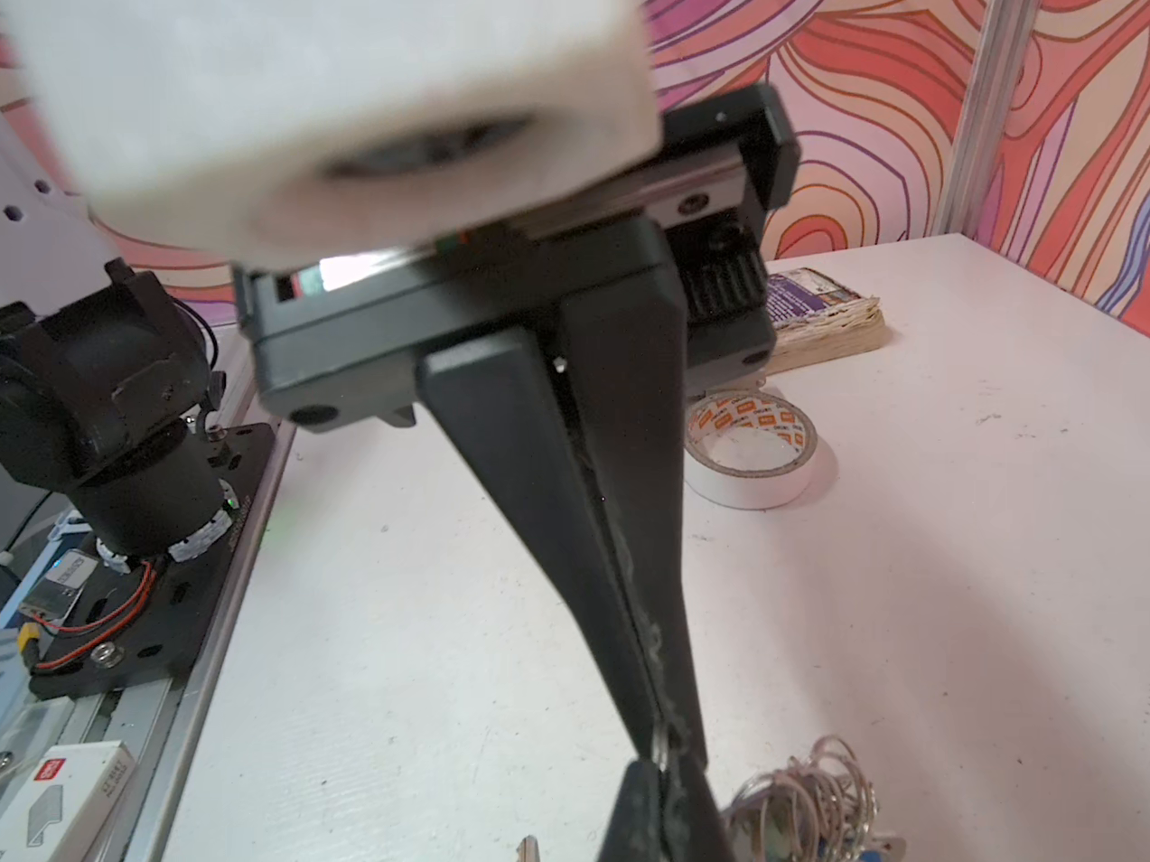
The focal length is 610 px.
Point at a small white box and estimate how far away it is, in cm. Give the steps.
Location: (40, 838)
Edges: (3, 808), (83, 857)
Apparent size = √((83 − 3)² + (857 − 808)²) = 94 px
Real size ≈ 3.9 cm
Distance from the camera = focal length × real size / apparent size = 610 × 3.9 / 94 = 25.3 cm
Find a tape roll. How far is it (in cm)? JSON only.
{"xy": [751, 435], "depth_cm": 41.9}
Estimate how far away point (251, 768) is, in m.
0.27
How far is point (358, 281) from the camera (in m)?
0.10
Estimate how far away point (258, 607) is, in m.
0.33
